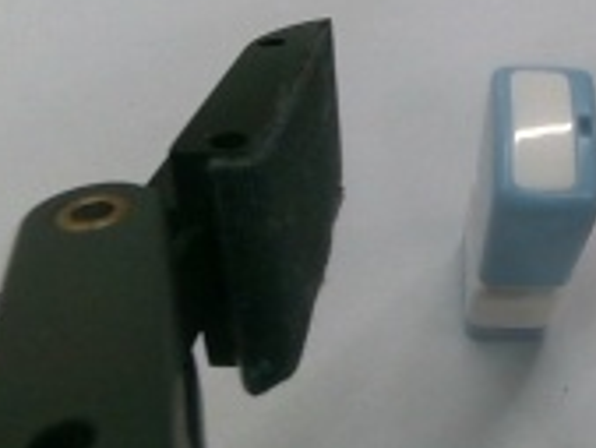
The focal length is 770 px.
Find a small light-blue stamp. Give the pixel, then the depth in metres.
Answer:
(537, 199), 0.102 metres

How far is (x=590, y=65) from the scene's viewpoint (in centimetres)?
16.6

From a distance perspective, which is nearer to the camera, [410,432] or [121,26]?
[410,432]

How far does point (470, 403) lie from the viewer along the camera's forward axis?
0.140m

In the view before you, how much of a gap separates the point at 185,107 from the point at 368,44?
43 mm

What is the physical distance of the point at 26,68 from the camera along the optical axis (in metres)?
0.185

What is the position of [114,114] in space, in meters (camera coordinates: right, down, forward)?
(-0.038, -0.024, 0.177)

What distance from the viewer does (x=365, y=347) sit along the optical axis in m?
0.148

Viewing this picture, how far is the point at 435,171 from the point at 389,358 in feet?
0.134

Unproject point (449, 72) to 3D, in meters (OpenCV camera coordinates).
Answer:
(0.034, -0.035, 0.171)

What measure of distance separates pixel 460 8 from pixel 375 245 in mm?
64

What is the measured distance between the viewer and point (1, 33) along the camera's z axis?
0.191m

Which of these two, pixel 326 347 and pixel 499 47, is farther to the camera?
pixel 499 47

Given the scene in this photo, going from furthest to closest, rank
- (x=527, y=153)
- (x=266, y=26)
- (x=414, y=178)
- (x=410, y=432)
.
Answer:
1. (x=266, y=26)
2. (x=414, y=178)
3. (x=410, y=432)
4. (x=527, y=153)

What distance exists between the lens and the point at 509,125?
0.106 m

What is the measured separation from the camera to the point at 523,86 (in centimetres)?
10.8

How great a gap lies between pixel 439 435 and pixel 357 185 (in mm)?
53

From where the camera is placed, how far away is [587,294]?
0.145 m
